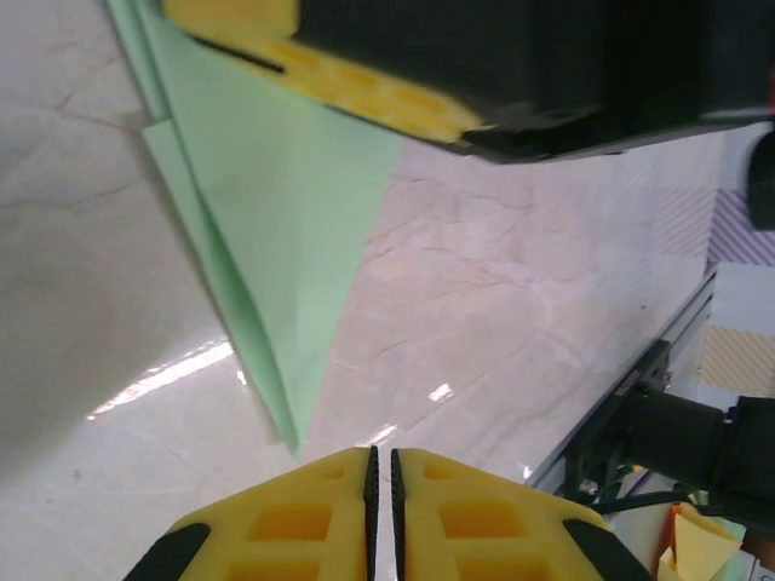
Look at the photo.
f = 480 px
1. What's the along-axis gap between the gripper tips and the paper plane seen at (283,218) in millimetres?
55
2. which way to nudge the arm for the paper plane seen at (283,218), left or right
left
